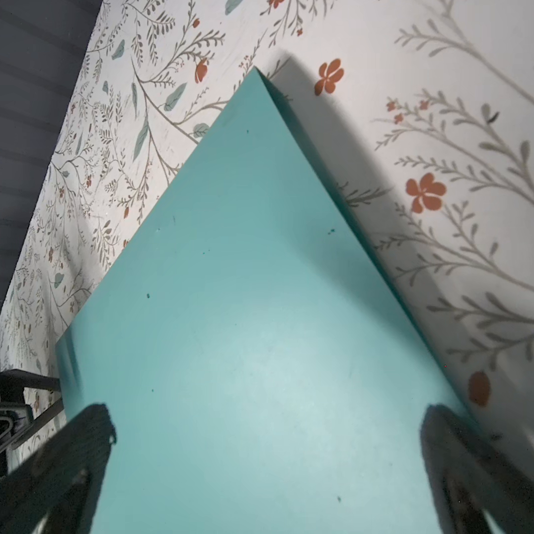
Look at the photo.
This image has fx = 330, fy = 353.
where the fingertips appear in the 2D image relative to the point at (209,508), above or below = above
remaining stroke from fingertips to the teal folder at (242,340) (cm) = 5.8
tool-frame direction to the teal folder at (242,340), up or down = down
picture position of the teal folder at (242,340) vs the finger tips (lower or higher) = higher
